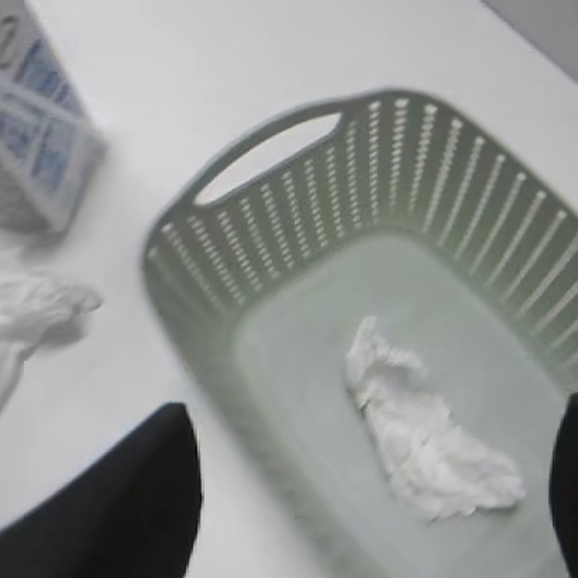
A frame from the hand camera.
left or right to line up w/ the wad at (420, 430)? I'm going with right.
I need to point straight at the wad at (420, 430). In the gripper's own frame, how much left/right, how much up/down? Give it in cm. Move 1.9 cm right and 9.4 cm down.
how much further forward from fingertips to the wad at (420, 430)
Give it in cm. 14.7 cm in the pointing direction.
